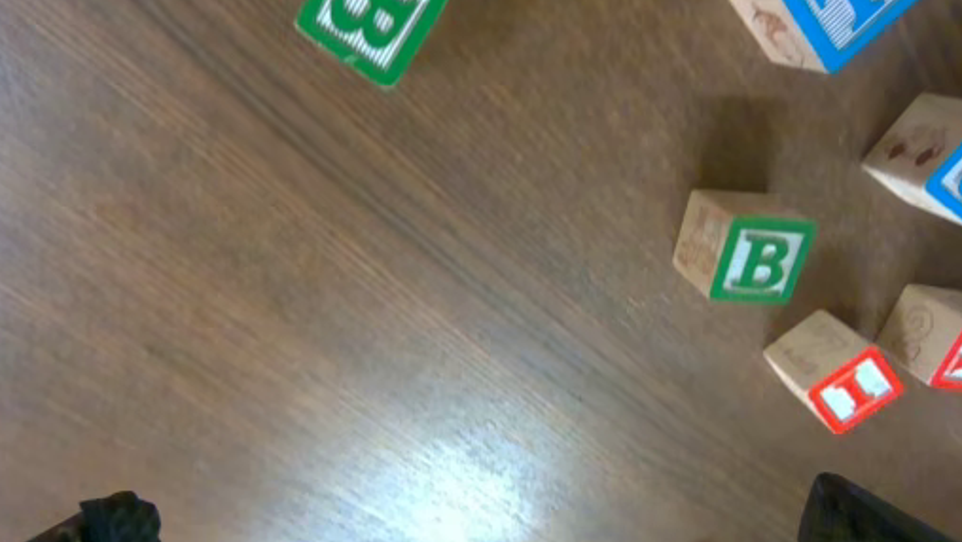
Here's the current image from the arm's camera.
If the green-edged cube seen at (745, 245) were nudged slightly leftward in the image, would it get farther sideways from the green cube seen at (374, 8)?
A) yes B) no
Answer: B)
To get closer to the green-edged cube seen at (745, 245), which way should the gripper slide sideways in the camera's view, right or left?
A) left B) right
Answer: B)
